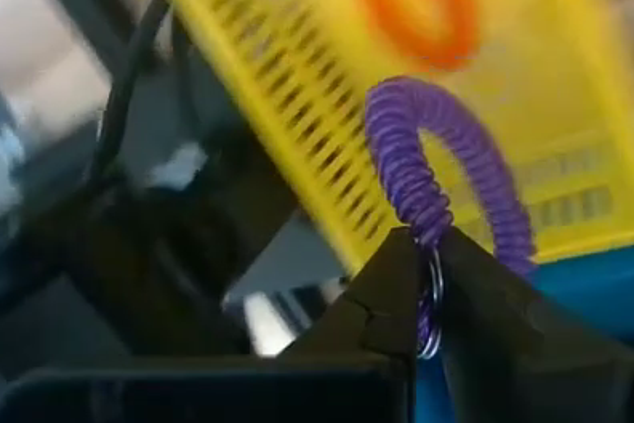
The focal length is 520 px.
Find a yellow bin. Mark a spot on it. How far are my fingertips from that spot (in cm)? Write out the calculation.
Where the fingertips would meet: pixel (429, 251), depth ~ 11.0 cm
Yellow bin: pixel (282, 108), depth ~ 19.5 cm
Ahead = object depth - fingertip depth = 19.5 - 11.0 = 8.5 cm
Right of the fingertips ~ -4.7 cm
Down from the fingertips ~ -3.9 cm
Distance = sqrt(ahead**2 + right**2 + down**2) = sqrt(8.5**2 + (-4.7)**2 + (-3.9)**2) = 10.5 cm
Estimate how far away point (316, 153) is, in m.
0.204
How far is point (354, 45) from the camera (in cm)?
22.1
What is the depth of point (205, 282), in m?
0.183
